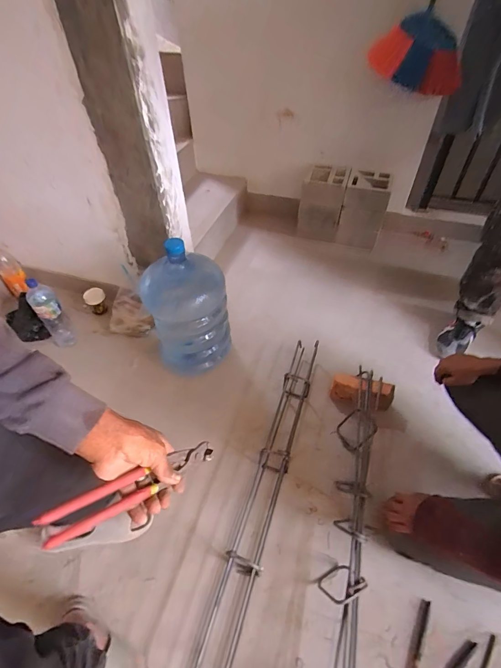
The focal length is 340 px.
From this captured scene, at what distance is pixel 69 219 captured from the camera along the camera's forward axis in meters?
1.244

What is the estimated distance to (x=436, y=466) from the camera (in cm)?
104.9

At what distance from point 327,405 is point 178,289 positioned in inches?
24.47

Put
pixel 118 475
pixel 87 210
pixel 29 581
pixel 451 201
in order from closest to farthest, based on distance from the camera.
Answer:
pixel 118 475 → pixel 29 581 → pixel 87 210 → pixel 451 201

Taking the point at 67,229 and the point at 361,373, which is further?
the point at 67,229

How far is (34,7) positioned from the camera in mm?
788

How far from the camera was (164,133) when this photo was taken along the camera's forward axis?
38.70 inches

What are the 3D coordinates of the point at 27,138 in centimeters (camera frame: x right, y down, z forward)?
(-70.7, -62.0, 108.6)

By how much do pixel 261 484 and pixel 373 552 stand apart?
328mm

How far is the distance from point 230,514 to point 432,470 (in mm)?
625

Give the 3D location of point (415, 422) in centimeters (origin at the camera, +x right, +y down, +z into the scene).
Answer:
(53.9, 28.8, 112.1)

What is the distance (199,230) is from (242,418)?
1.044m

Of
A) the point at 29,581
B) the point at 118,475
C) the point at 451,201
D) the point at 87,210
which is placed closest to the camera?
the point at 118,475

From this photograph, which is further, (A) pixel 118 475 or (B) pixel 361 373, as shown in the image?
(B) pixel 361 373

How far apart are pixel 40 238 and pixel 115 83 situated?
75.6 cm

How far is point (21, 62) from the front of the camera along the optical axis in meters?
0.916

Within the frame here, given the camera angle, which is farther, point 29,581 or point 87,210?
point 87,210

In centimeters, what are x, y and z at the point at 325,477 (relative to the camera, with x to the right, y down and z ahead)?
(21.7, 41.5, 99.3)

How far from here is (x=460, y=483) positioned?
100.1cm

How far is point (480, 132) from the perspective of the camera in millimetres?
1318

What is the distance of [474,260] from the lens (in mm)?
1121

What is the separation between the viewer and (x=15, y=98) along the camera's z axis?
3.290ft

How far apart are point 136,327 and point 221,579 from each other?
892 mm
